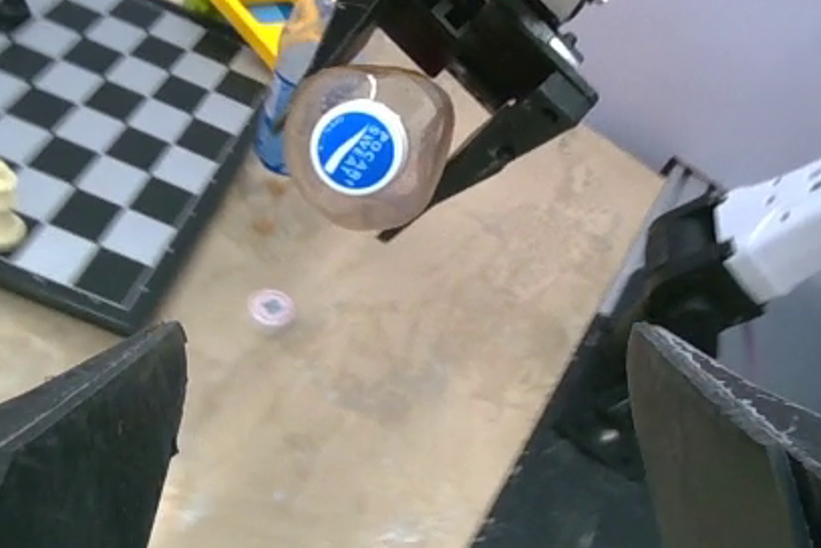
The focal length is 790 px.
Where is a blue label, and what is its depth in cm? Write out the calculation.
Position in the image: (357, 144)
Opposite edges: (326, 182), (383, 125)
Size in pixels = sqrt((383 - 326)**2 + (182 - 125)**2) = 81 px
True size ~ 2.6 cm
Distance from the camera = focal length * true size / size in pixels = 790 * 2.6 / 81 = 25.4 cm
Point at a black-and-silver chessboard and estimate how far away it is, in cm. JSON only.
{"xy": [115, 101], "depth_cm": 57.3}
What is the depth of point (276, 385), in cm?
49.5
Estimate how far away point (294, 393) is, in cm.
49.7
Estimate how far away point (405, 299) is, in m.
0.58
